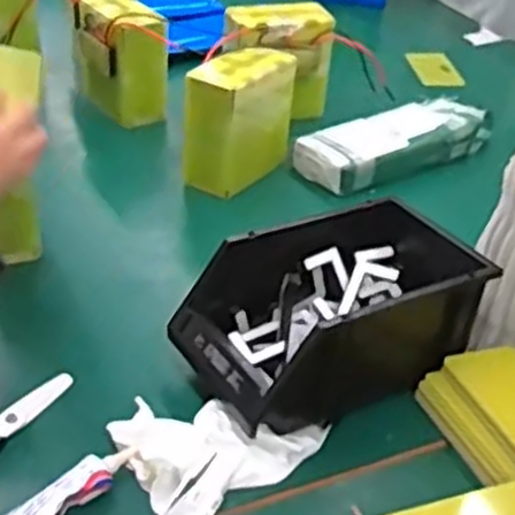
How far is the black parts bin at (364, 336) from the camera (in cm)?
76.6
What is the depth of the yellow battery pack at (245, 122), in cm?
106.9
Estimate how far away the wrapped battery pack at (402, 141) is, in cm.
113.2
